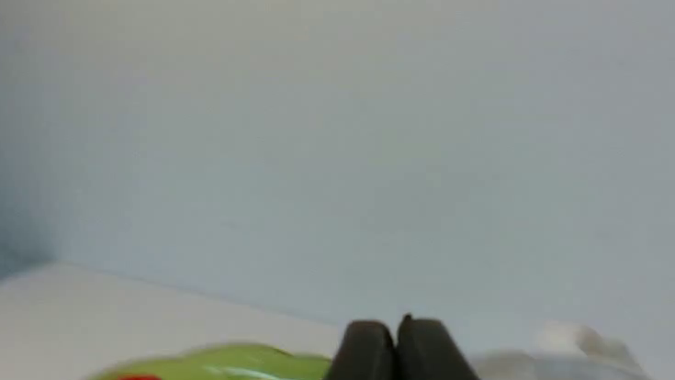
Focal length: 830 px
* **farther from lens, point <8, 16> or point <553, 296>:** point <8, 16>
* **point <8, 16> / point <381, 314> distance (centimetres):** 45.1
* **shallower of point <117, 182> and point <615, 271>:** point <615, 271>
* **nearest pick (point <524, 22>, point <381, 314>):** point <524, 22>
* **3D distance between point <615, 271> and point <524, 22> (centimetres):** 18.2
